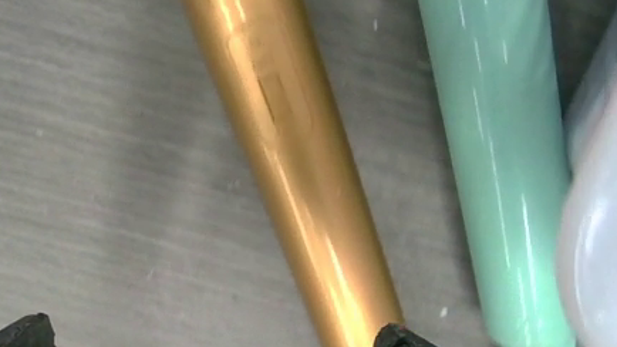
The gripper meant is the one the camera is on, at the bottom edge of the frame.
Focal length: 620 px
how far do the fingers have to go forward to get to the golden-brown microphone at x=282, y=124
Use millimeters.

67 mm forward.

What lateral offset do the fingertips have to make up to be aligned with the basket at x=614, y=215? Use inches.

My estimate is 3.0 in right.

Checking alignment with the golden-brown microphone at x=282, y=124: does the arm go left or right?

Pretty sure it's right.

